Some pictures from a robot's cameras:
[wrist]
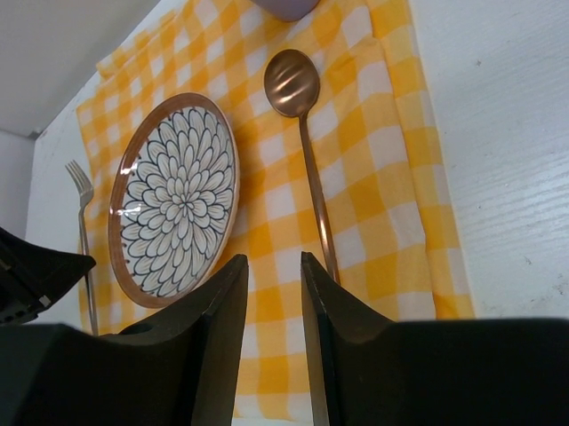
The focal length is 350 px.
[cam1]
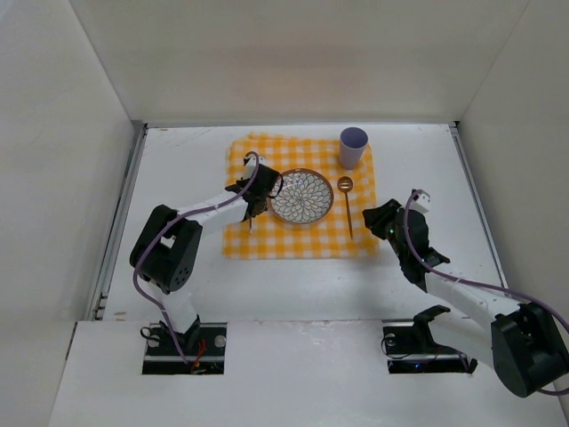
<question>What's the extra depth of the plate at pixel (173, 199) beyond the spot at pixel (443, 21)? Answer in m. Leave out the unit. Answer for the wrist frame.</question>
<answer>0.143</answer>
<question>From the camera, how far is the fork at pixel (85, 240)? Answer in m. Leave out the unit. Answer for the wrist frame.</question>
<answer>0.464</answer>
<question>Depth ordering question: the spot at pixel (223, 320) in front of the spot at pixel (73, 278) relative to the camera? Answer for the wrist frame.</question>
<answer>yes</answer>
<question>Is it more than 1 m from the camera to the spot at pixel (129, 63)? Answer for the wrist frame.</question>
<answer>no</answer>
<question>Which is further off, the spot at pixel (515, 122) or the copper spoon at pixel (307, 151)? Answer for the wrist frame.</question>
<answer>copper spoon at pixel (307, 151)</answer>
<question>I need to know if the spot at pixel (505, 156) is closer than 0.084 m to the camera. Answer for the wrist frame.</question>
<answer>no</answer>
